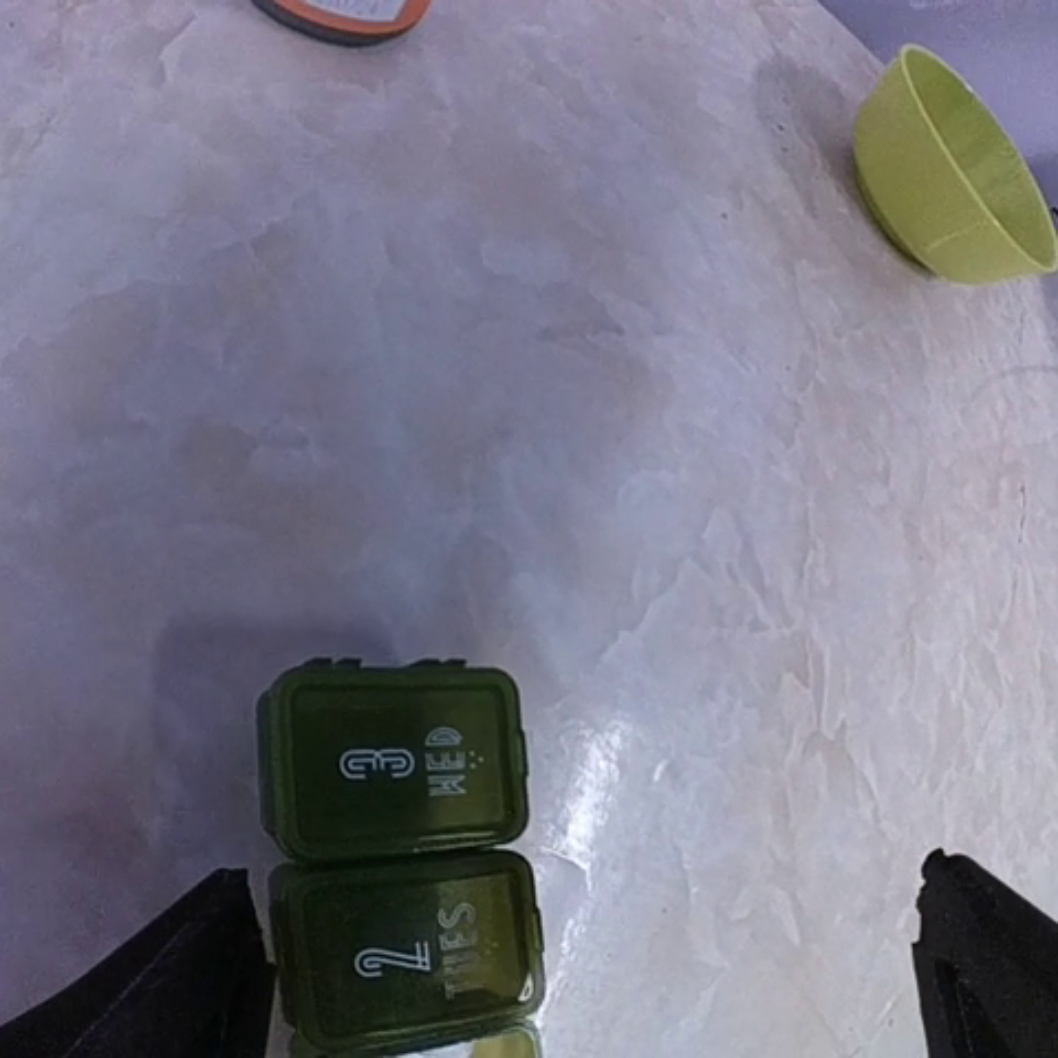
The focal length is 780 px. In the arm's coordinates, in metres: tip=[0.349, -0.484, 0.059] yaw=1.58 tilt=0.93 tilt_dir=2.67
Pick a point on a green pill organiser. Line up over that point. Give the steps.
Green pill organiser: pixel (384, 761)
Where the gripper would land: (511, 897)
Error right in the image ≈ -0.021 m
Error up in the image ≈ 0.021 m
Image right, in the arm's axes = (cos(yaw), sin(yaw)) = (cos(1.58), sin(1.58)) = (-0.009, 1.000)
Image up, in the arm's axes = (-sin(yaw), cos(yaw)) = (-1.000, -0.009)
Move = error right × image right + error up × image up = -0.021 × (-0.009, 1.000) + 0.021 × (-1.000, -0.009) = (-0.021, -0.021) m
New position = tip + move = (0.349, -0.484) + (-0.021, -0.021) = (0.328, -0.505) m
Length of the move = √((-0.021)² + (-0.021)²) = 0.030 m
Lined up before moving (within 0.02 m)? 0.030 ≥ 0.02, so no
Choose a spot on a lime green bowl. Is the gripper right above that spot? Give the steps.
Lime green bowl: pixel (946, 186)
Where the gripper would land: (511, 897)
Error right in the image ≈ 0.162 m
Error up in the image ≈ 0.215 m
Image right, in the arm's axes = (cos(yaw), sin(yaw)) = (cos(1.58), sin(1.58)) = (-0.009, 1.000)
Image up, in the arm's axes = (-sin(yaw), cos(yaw)) = (-1.000, -0.009)
Move = error right × image right + error up × image up = 0.162 × (-0.009, 1.000) + 0.215 × (-1.000, -0.009) = (-0.216, 0.160) m
New position = tip + move = (0.349, -0.484) + (-0.216, 0.160) = (0.133, -0.324) m
Length of the move = √((-0.216)² + 0.160²) = 0.269 m
Lined up (within 0.02 m)? 0.269 ≥ 0.02, so no
